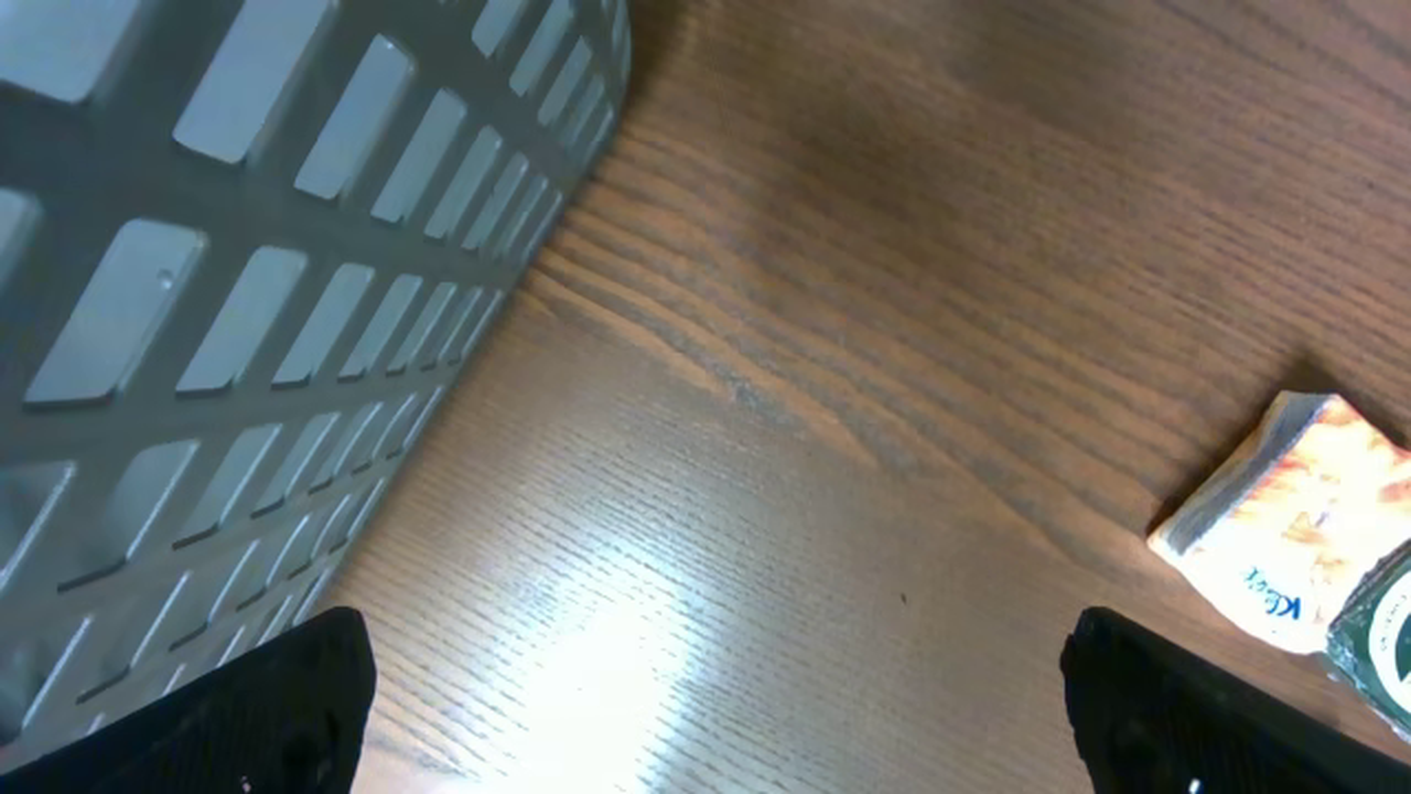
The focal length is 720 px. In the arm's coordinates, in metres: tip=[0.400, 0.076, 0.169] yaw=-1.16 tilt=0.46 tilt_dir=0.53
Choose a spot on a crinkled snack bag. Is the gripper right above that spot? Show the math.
Crinkled snack bag: pixel (1295, 517)
Going straight down, the gripper lands at: (735, 486)
Gap right in the image: about 0.184 m
Gap up in the image: about -0.003 m
Image right, in the arm's axes = (cos(yaw), sin(yaw)) = (cos(-1.16), sin(-1.16)) = (0.399, -0.917)
Image up, in the arm's axes = (-sin(yaw), cos(yaw)) = (0.917, 0.399)
Move = gap right * image right + gap up * image up = 0.184 * (0.399, -0.917) + (-0.003) * (0.917, 0.399) = (0.071, -0.170) m
Target = tip + move = (0.400, 0.076) + (0.071, -0.170) = (0.471, -0.094) m
Distance to move = sqrt(0.071^2 + (-0.170)^2) = 0.184 m
Lined up (within 0.02 m)? 0.184 >= 0.02, so no
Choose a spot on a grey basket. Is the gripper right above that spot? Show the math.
Grey basket: pixel (296, 164)
Going straight down, the gripper lands at: (735, 486)
Gap right in the image: about -0.069 m
Gap up in the image: about 0.070 m
Image right, in the arm's axes = (cos(yaw), sin(yaw)) = (cos(-1.16), sin(-1.16)) = (0.399, -0.917)
Image up, in the arm's axes = (-sin(yaw), cos(yaw)) = (0.917, 0.399)
Move = gap right * image right + gap up * image up = -0.069 * (0.399, -0.917) + 0.070 * (0.917, 0.399) = (0.037, 0.091) m
Target = tip + move = (0.400, 0.076) + (0.037, 0.091) = (0.437, 0.167) m
Distance to move = sqrt(0.037^2 + 0.091^2) = 0.098 m
Lined up (within 0.02 m)? 0.098 >= 0.02, so no
